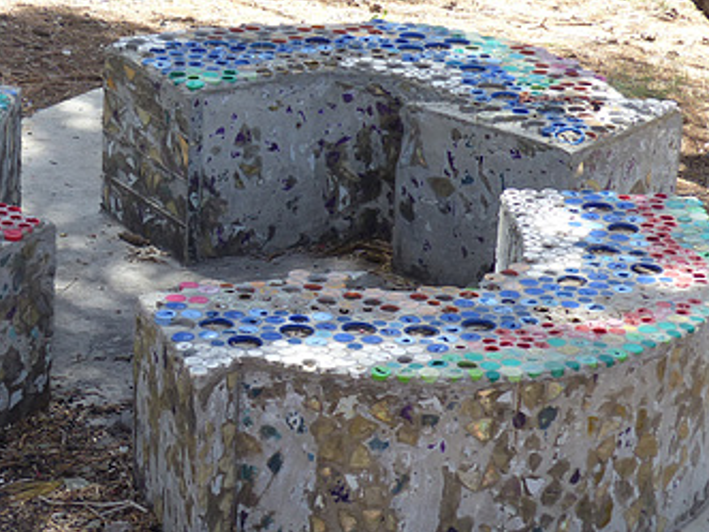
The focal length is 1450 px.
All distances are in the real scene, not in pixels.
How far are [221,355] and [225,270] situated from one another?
6.64ft

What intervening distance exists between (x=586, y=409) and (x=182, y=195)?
223 centimetres

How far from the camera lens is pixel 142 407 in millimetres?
3528

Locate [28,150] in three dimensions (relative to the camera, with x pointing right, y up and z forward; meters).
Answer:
(-1.35, 0.48, 5.97)

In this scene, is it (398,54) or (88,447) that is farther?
(398,54)

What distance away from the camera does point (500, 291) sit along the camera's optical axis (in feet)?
12.0

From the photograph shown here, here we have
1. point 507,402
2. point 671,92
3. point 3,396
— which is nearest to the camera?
point 507,402

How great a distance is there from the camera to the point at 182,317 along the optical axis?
3381mm

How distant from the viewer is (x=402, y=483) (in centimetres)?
319

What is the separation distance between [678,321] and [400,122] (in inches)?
81.0

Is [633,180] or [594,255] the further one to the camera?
[633,180]

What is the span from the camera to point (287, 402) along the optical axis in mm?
3152

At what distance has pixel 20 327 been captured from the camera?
3.83 metres

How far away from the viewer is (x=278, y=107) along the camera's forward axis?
516 cm

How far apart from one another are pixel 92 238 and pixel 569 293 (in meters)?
2.27

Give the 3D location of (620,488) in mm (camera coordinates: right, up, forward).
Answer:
(618, -518, 3433)

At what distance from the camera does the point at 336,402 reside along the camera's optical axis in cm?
313

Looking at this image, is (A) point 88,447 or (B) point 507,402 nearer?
(B) point 507,402

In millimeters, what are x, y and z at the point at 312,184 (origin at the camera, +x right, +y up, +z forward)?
(-153, 297, 5342)

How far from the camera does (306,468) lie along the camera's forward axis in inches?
126

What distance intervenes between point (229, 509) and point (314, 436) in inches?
11.0

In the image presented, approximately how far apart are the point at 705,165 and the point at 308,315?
12.0ft

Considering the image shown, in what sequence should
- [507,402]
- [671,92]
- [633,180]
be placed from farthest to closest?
[671,92], [633,180], [507,402]
